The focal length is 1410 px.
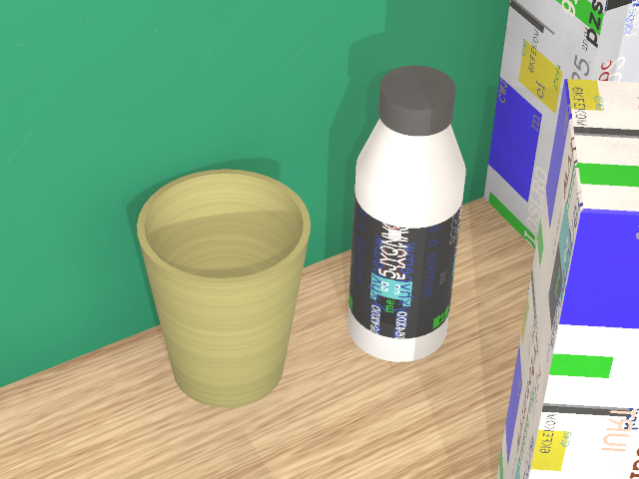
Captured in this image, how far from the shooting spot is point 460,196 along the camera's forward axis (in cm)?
58.1

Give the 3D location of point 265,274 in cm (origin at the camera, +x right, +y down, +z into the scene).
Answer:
(-2.1, 1.4, 54.6)

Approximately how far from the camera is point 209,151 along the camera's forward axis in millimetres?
594

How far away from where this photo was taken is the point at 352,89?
61.8cm

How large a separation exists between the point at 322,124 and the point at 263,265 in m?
0.07

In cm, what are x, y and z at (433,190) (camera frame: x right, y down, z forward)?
(4.6, -2.0, 56.6)

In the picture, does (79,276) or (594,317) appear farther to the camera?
(79,276)

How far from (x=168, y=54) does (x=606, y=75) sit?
0.623 ft

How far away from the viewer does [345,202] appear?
66.1 cm

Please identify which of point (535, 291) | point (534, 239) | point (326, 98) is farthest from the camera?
point (534, 239)

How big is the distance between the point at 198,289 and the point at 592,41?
0.20 m

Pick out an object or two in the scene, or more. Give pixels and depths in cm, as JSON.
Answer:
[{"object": "cup", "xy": [233, 314], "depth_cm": 55.8}]

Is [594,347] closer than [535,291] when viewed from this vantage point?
Yes

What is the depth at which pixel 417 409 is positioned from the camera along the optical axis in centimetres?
60.8

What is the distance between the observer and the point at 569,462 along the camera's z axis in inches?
18.59

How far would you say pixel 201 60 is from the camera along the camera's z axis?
0.56 m

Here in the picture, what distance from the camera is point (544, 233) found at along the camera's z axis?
18.65 inches

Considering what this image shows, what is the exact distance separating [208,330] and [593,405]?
6.90 inches
